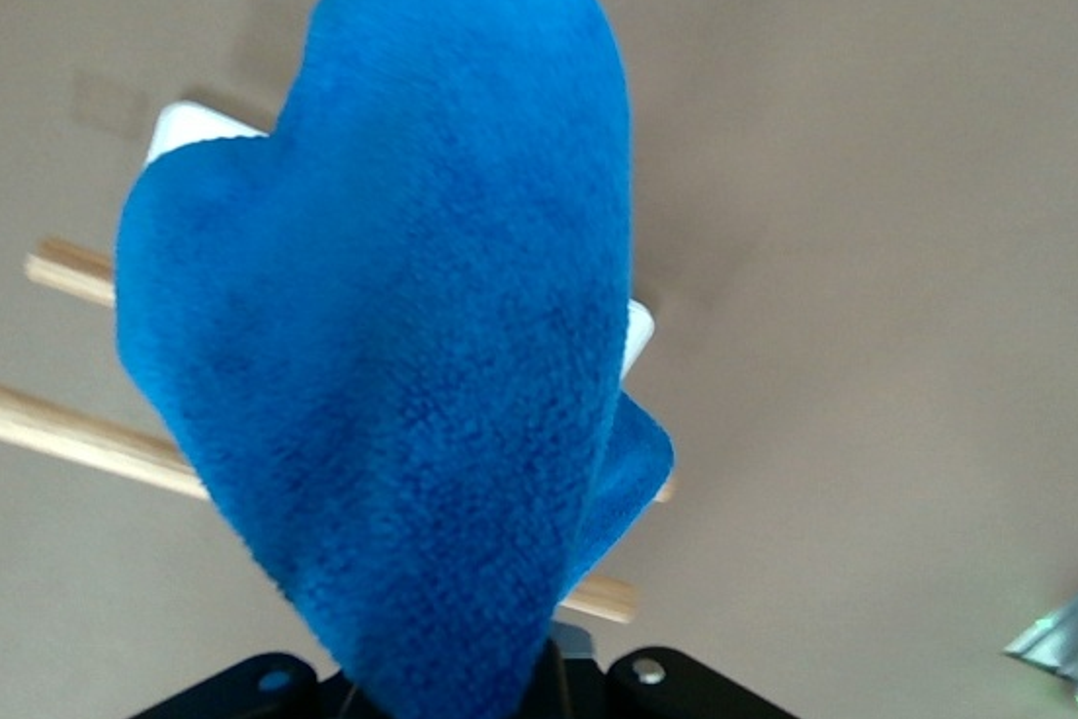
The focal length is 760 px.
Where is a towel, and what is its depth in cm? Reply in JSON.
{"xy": [391, 354], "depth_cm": 13.5}
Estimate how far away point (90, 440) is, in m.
0.236
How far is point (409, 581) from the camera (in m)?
0.109
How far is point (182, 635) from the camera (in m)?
0.471
